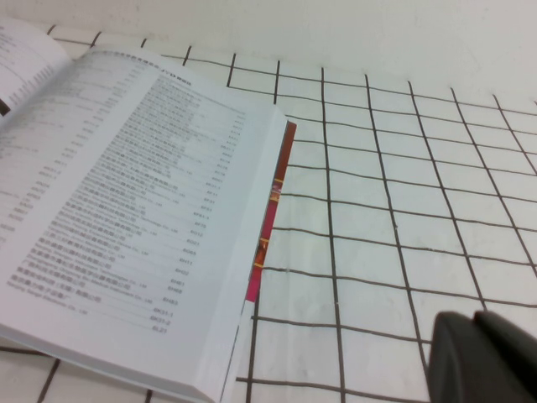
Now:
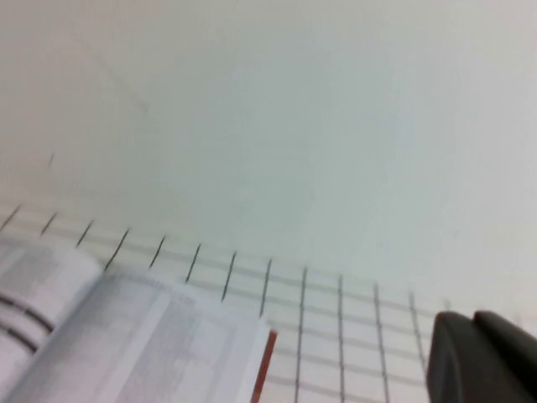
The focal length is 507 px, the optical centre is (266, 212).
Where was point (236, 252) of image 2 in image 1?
[236, 53]
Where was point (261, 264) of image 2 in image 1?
[268, 63]
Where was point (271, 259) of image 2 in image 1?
[280, 59]
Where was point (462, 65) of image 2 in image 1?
out of view
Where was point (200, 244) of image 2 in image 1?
[192, 45]
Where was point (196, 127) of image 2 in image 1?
out of view
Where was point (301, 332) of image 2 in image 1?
[326, 121]
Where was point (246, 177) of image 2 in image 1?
out of view
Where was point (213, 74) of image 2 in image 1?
out of view
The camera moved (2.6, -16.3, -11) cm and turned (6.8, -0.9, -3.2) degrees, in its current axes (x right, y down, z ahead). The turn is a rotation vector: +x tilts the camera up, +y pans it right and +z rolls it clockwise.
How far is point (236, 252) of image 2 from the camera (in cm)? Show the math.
In image 1: (236, 53)
Lens distortion: small
Without the rotation = (236, 53) rotated by (-6.8, 0.9, 3.2) degrees = (252, 116)
Shift in y = 116 - 252 = -136 px
Pixels from centre = 116 - 212 = -96 px
Depth = (focal length × move down - pixels from centre × move ahead) / shift = (507 × (-16.3) - (-96) × (-11)) / (-136) = (-8264.1 - 1056) / (-136) = -9320.1 / (-136) = 68.5 cm
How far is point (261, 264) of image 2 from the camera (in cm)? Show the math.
In image 1: (268, 63)
Lens distortion: small
Without the rotation = (268, 63) rotated by (-6.8, 0.9, 3.2) degrees = (282, 127)
Shift in y = 127 - 264 = -137 px
Pixels from centre = 127 - 212 = -85 px
Depth = (focal length × move down - pixels from centre × move ahead) / shift = (507 × (-16.3) - (-85) × (-11)) / (-137) = (-8264.1 - 935) / (-137) = -9199.1 / (-137) = 67.1 cm
